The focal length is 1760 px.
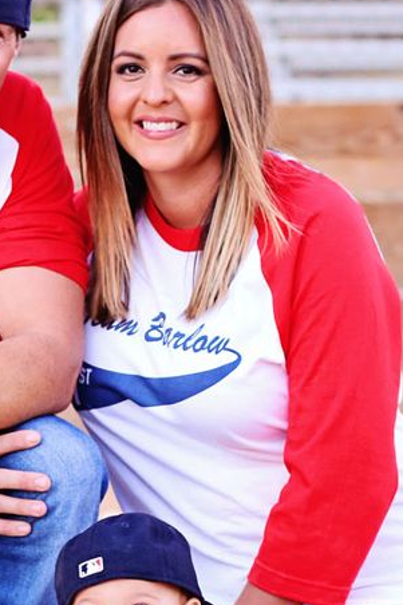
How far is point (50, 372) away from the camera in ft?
10.4

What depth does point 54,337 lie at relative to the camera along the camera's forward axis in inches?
126

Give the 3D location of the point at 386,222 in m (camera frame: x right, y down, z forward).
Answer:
(0.87, -0.37, 8.44)

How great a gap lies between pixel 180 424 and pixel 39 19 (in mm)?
12870

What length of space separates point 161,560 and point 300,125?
20.3 feet

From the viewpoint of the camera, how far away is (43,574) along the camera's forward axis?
123 inches

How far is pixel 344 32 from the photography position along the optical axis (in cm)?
1145

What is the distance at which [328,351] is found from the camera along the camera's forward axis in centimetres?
306

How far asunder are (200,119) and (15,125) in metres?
0.45

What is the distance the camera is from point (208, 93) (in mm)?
3183

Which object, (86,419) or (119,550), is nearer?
(119,550)

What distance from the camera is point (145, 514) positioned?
2884mm

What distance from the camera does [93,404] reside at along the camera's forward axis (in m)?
3.39

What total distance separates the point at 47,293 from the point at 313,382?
548 mm

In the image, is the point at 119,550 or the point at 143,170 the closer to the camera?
the point at 119,550

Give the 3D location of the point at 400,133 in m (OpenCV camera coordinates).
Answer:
(0.98, -0.83, 8.89)

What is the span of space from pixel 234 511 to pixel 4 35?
0.97 metres

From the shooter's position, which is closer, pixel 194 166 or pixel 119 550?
pixel 119 550

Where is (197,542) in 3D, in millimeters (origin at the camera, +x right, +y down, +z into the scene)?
(-7, 444, 3246)

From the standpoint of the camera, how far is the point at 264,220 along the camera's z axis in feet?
10.5

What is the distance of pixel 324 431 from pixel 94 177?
0.69 meters
